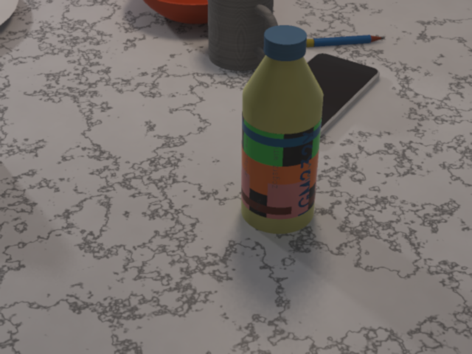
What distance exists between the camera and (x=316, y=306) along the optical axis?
589 mm

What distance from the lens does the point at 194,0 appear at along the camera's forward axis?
0.987 metres

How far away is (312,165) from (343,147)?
0.427 feet

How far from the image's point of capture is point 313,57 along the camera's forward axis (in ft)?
2.844

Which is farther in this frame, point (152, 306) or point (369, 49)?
point (369, 49)

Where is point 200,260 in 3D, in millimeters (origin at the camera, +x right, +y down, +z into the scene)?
(-26, 63, 626)

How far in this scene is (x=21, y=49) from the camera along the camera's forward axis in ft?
2.931

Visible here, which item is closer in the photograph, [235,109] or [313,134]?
[313,134]

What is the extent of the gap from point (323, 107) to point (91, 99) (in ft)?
0.743

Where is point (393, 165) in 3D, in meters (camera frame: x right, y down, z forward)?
(0.138, -0.010, 0.726)

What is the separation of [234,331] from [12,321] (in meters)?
0.155

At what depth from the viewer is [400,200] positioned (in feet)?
2.254

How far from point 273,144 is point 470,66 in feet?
1.175

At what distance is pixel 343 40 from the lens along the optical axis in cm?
90.0

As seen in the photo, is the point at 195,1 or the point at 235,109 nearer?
the point at 235,109

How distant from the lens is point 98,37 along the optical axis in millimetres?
916

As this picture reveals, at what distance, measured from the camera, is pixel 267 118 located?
0.590 m
